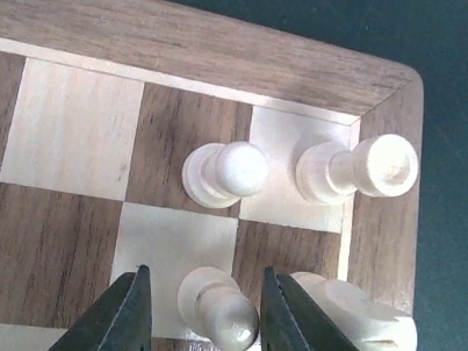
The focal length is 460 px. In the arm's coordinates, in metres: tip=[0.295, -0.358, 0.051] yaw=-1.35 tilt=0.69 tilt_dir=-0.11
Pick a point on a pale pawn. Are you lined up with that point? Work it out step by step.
Pale pawn: pixel (215, 308)
Going straight down, the gripper lands at: (208, 296)
Error right in the picture ≈ 0.001 m
Error up in the picture ≈ -0.002 m
Picture right, in the arm's axes = (cos(yaw), sin(yaw)) = (cos(-1.35), sin(-1.35)) = (0.219, -0.976)
Picture up, in the arm's axes = (-sin(yaw), cos(yaw)) = (0.976, 0.219)
Move = error right × picture right + error up × picture up = 0.001 × (0.219, -0.976) + (-0.002) × (0.976, 0.219) = (-0.002, -0.001) m
Target = tip + move = (0.295, -0.358) + (-0.002, -0.001) = (0.293, -0.359) m
Distance to move = √((-0.002)² + (-0.001)²) = 0.002 m
Lined up (within 0.02 m)? 0.002 < 0.02, so yes
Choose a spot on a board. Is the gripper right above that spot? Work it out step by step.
Board: pixel (47, 101)
Going straight down, the gripper lands at: (208, 296)
Error right in the picture ≈ -0.037 m
Error up in the picture ≈ 0.044 m
Picture right, in the arm's axes = (cos(yaw), sin(yaw)) = (cos(-1.35), sin(-1.35)) = (0.219, -0.976)
Picture up, in the arm's axes = (-sin(yaw), cos(yaw)) = (0.976, 0.219)
Move = error right × picture right + error up × picture up = -0.037 × (0.219, -0.976) + 0.044 × (0.976, 0.219) = (0.035, 0.046) m
Target = tip + move = (0.295, -0.358) + (0.035, 0.046) = (0.330, -0.312) m
Distance to move = √(0.035² + 0.046²) = 0.058 m
Lined up (within 0.02 m)? 0.058 ≥ 0.02, so no
